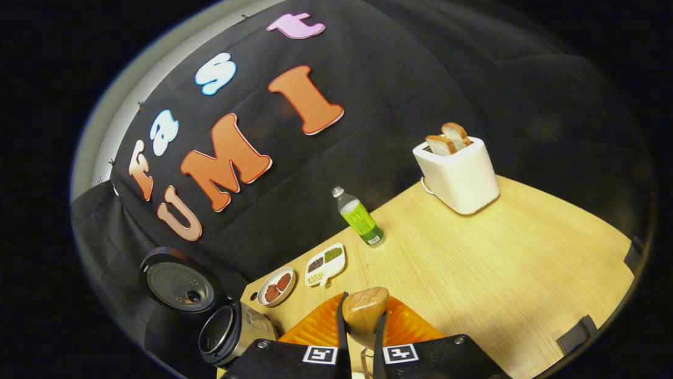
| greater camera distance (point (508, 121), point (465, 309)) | Point (508, 121). |
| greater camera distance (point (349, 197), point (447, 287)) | Point (349, 197). |
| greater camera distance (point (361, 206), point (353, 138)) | Point (353, 138). |
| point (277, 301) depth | 53 centimeters. |
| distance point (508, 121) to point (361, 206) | 64 centimeters. |
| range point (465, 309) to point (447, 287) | 6 centimeters. |
